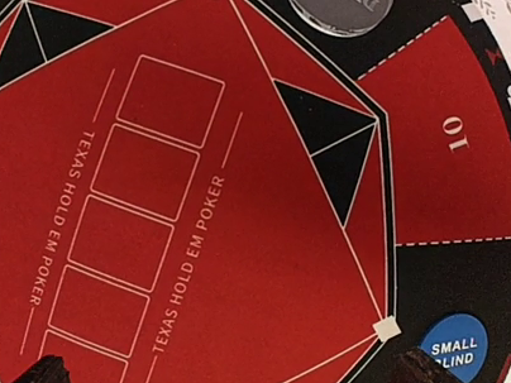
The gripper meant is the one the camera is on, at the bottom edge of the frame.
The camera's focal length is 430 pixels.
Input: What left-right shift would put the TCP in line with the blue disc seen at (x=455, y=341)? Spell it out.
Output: Right thirteen centimetres
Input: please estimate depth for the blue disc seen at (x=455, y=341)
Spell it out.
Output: Twenty centimetres
